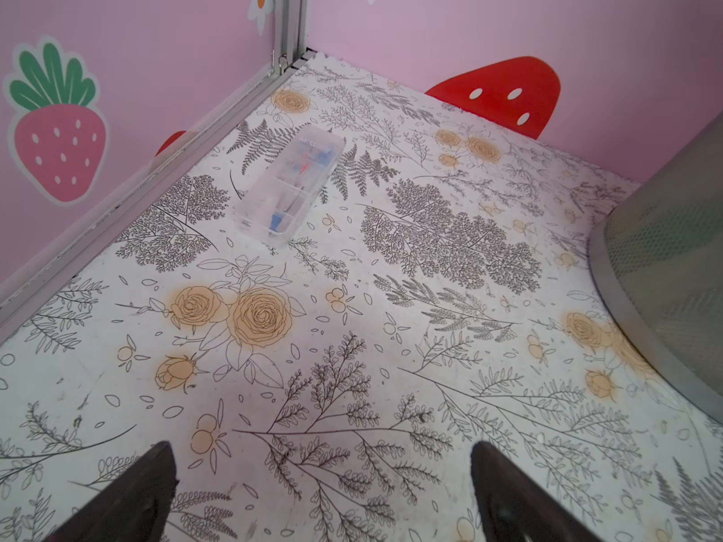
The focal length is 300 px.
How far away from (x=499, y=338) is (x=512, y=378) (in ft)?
0.085

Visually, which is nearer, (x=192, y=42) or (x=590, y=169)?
(x=192, y=42)

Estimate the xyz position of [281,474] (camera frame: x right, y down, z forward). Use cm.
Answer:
(-4.1, 9.6, 14.5)

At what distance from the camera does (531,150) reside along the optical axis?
1.267 feet

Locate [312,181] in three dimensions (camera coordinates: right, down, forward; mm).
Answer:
(-41, -65, 240)

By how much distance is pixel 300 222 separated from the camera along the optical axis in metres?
0.227

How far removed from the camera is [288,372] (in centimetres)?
17.3

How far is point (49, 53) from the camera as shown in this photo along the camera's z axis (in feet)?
0.566

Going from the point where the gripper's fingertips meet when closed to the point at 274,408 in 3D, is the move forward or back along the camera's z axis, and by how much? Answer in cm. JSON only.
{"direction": "forward", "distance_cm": 6.9}

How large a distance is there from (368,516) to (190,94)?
0.365 metres

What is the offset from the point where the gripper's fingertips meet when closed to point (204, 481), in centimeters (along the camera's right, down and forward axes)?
(-6.4, 4.0, 4.3)

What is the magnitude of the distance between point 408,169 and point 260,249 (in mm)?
171

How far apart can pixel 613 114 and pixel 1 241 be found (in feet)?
1.959

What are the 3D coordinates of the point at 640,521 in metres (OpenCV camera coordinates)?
(0.153, 0.130, 0.182)

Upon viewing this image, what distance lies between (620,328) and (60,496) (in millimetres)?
366

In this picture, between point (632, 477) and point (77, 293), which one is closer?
point (77, 293)

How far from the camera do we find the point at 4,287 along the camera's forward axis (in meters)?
0.185

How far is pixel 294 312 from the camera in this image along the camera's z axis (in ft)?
0.638

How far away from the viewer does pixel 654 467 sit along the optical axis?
0.666ft

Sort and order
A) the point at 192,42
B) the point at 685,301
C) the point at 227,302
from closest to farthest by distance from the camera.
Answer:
1. the point at 227,302
2. the point at 685,301
3. the point at 192,42

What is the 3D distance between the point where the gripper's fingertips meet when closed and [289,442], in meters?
0.074

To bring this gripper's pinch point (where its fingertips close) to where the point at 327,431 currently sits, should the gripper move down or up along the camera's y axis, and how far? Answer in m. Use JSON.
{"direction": "down", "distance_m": 0.027}

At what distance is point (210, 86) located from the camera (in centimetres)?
32.1

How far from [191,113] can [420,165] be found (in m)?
0.243

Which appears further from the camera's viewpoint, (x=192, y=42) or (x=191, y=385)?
(x=192, y=42)

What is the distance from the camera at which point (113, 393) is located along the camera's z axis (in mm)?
142

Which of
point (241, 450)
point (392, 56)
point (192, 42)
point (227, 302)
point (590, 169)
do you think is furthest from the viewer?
point (392, 56)
